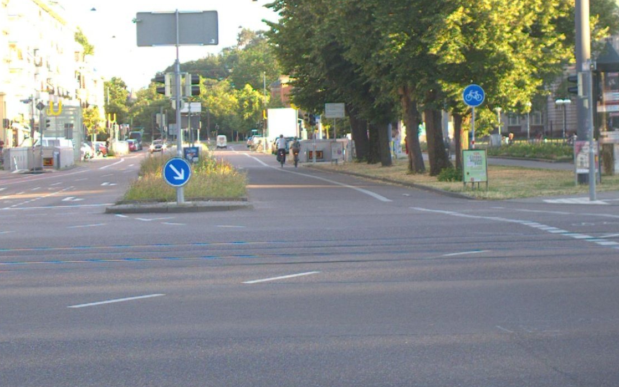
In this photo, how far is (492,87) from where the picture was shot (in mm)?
52295

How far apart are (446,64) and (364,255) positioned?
124ft

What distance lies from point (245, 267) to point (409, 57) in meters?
38.9

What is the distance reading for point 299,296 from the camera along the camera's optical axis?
60.3 feet

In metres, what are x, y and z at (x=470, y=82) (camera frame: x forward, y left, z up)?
(58.35, -4.93, 3.38)

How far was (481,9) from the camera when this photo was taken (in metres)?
56.7

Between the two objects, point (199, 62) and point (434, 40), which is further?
point (434, 40)

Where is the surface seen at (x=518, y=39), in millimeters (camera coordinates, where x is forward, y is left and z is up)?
(58338, -6387, 4672)

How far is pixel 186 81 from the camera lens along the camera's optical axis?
4610 centimetres

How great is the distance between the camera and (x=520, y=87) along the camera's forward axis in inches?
2294

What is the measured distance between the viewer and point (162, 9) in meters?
46.0

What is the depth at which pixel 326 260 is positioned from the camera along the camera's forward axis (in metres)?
22.9

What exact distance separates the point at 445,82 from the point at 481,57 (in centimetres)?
412

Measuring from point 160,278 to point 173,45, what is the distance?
25937mm

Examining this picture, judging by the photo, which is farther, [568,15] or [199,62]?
[568,15]

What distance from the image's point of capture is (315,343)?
48.3 feet

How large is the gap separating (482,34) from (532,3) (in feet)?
11.8

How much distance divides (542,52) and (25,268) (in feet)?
130

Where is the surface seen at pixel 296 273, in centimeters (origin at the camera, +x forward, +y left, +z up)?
(2104, 15, -88)

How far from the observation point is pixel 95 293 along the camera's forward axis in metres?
18.9
